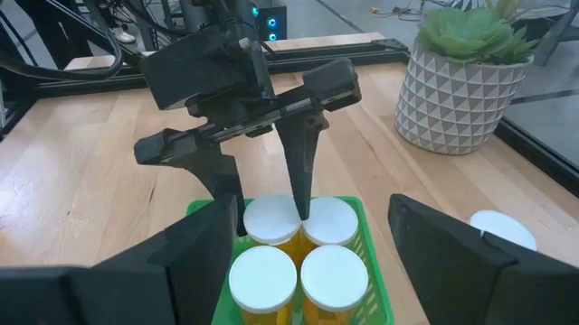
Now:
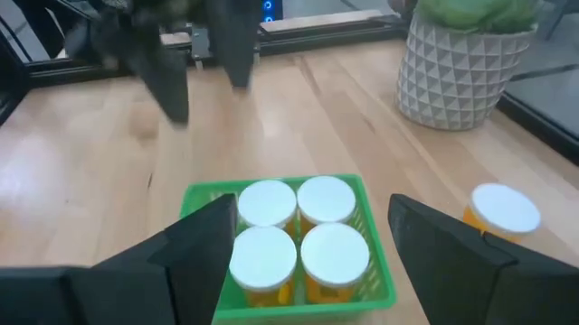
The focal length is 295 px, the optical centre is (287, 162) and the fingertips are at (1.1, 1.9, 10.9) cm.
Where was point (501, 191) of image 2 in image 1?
[499, 218]
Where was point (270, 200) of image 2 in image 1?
[273, 219]
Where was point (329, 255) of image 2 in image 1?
[329, 277]
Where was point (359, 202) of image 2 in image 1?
[360, 225]
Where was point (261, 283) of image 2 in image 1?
[260, 304]
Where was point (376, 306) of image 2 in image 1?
out of view
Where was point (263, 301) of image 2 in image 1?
[261, 321]
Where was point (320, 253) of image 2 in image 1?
[320, 275]
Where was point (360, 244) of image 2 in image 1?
[359, 266]
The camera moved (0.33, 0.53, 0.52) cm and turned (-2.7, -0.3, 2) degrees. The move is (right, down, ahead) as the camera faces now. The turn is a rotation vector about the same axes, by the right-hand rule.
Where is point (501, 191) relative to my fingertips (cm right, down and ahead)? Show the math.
Match in image 1: (499, 218)
Lens distortion: small
With the camera's turn undone = (499, 218) rotated by (2.7, 0.3, -2) degrees = (501, 196)
Parallax in y = 196 - 191 = 5 px, too small to triangulate
Estimated depth ≈ 22.7 cm
Right of the camera ≈ 16.7 cm
Down from the camera ≈ 2.3 cm
From the fingertips = (right, down, depth) - fingertips = (16.7, 2.3, 22.7) - (1.1, 1.9, 10.9) = (15.6, 0.4, 11.8) cm
Between the fingers? no
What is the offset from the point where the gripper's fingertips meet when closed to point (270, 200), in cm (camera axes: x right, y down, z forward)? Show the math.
Match in image 1: (273, 219)
Lens distortion: small
With the camera's turn undone = (273, 219) rotated by (2.7, 0.3, -2) degrees = (276, 205)
Parallax in x = 276 - 270 = 6 px, too small to triangulate
Estimated depth ≈ 22.7 cm
Right of the camera = (x - centre x) * depth / focal length = (270 - 287) * 22.7 / 295 = -1.3 cm
Down from the camera = (y - centre y) * depth / focal length = (200 - 162) * 22.7 / 295 = 2.9 cm
From the fingertips = (right, down, depth) - fingertips = (-1.3, 2.9, 22.7) - (1.1, 1.9, 10.9) = (-2.4, 1.0, 11.8) cm
Between the fingers? no
